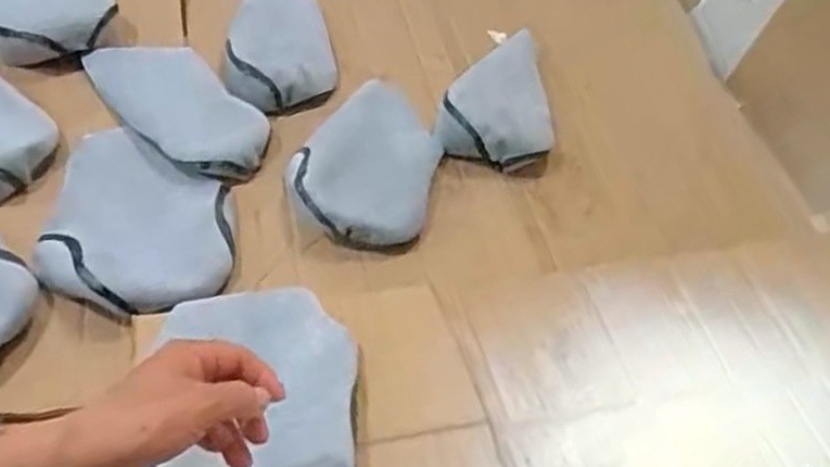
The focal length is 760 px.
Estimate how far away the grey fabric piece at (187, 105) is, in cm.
98.0
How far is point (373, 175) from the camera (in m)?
0.939
